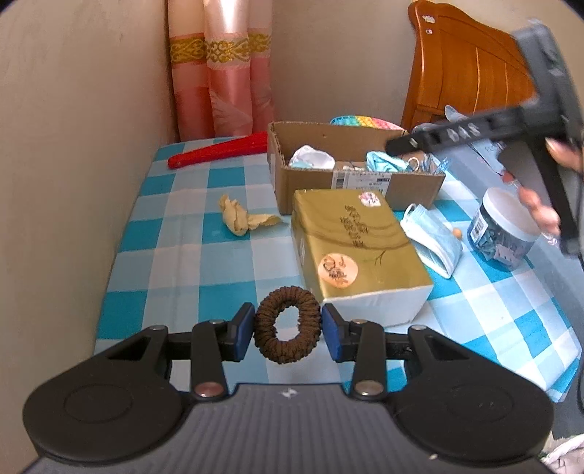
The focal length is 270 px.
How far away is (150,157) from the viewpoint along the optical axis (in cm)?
42.3

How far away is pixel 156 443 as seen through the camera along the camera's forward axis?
39mm

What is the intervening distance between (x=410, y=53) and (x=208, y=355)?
55.90 inches

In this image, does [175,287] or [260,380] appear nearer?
[260,380]

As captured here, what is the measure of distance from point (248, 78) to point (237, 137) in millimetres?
147

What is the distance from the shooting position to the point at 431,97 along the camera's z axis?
95.0 cm

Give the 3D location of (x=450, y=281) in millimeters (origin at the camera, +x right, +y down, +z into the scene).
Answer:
(185, 41, 272)

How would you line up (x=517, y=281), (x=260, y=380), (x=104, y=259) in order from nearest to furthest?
(x=260, y=380) < (x=104, y=259) < (x=517, y=281)

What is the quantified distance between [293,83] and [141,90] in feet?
2.794

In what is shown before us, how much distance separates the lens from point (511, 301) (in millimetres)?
249

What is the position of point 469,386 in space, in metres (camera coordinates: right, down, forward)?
(0.047, 0.037, 0.052)

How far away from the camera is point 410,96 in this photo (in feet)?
3.334

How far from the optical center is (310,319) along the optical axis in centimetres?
14.1

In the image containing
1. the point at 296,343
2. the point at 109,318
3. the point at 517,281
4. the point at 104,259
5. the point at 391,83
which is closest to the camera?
the point at 296,343

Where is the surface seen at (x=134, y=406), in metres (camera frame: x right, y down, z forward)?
(-0.037, 0.038, 0.048)

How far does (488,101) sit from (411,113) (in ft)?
1.657

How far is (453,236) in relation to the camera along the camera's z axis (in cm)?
28.9

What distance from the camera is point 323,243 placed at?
0.217 m

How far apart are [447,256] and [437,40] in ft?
3.802

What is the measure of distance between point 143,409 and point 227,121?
1.937 feet

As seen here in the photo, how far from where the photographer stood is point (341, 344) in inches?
3.81

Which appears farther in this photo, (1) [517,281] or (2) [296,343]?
(1) [517,281]

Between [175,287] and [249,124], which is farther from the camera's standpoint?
[249,124]
